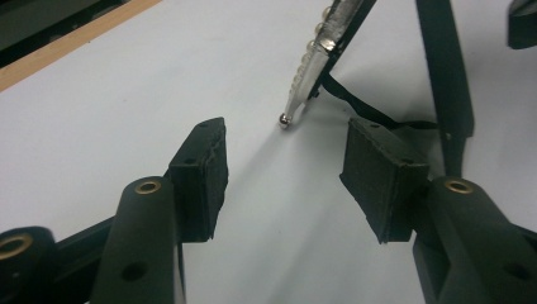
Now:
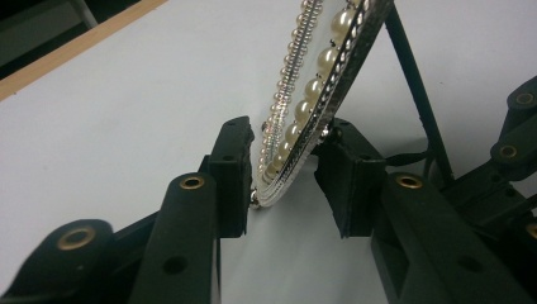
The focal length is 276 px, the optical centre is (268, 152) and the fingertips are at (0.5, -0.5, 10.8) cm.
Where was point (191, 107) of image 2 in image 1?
[246, 60]
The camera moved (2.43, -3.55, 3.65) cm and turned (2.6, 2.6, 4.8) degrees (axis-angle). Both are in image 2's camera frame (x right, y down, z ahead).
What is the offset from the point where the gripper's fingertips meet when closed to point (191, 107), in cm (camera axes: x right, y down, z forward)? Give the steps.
Match in image 1: (246, 60)
Lens distortion: small
With the camera's turn undone = (246, 60) rotated by (-2.6, -2.6, -4.8) degrees = (227, 76)
Parallax in x = 227 - 191 = 36 px
Pixels from centre = 227 - 268 = -41 px
Depth = (focal length × move right - pixels from centre × move ahead) / parallax = (276 × 2.43 - (-41) × 3.65) / 36 = (670.68 - (-149.65)) / 36 = 820.33 / 36 = 22.8 cm
Right of the camera = (x - centre x) × depth / focal length = (191 - 268) × 22.8 / 276 = -6.4 cm
Down from the camera = (y - centre y) × depth / focal length = (107 - 152) × 22.8 / 276 = -3.7 cm
From the fingertips = (right, down, depth) - fingertips = (-6.4, -3.7, 22.8) - (0.5, -0.5, 10.8) = (-6.9, -3.2, 12.0) cm
If I closed now, would that point be between the fingertips? no
